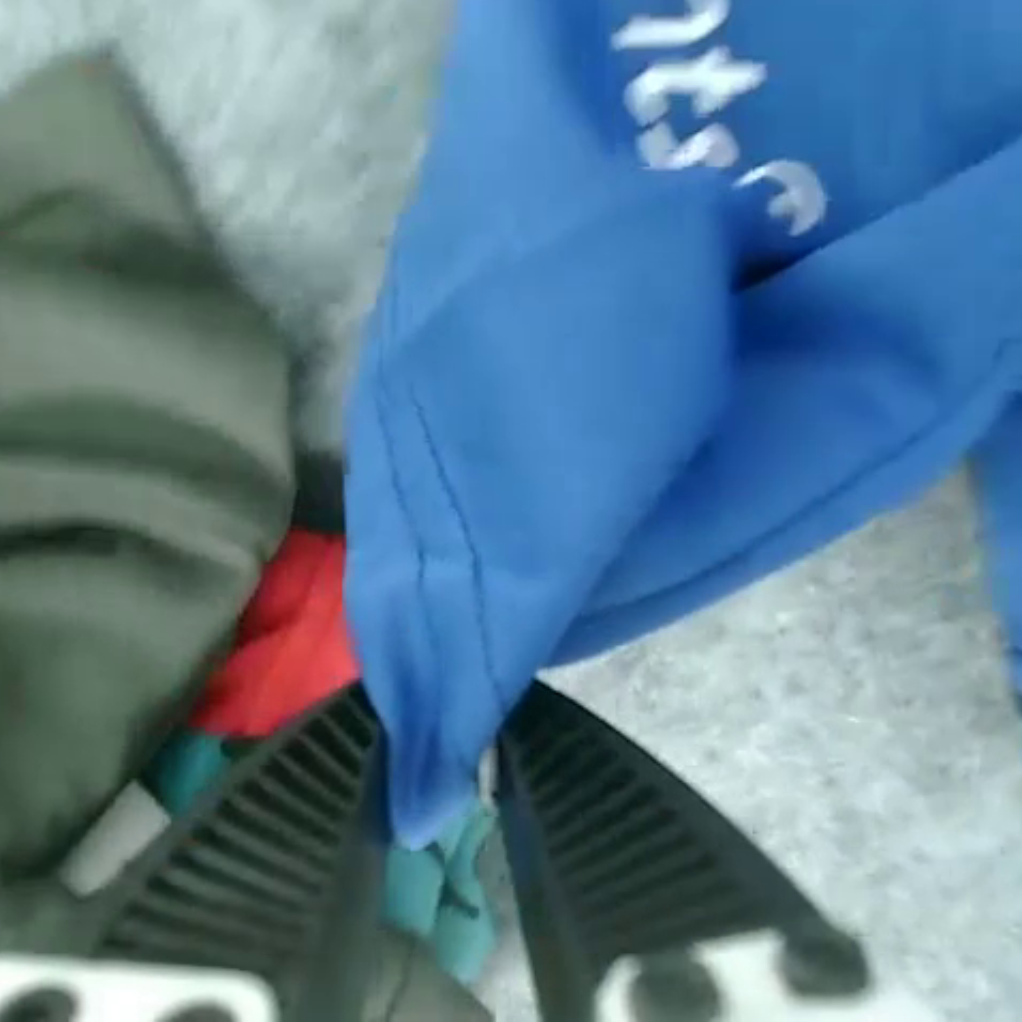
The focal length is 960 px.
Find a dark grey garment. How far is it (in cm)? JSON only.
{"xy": [65, 486], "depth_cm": 13.1}
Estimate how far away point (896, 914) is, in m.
0.197
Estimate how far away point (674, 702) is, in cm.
18.6
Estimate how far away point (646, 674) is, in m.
0.185
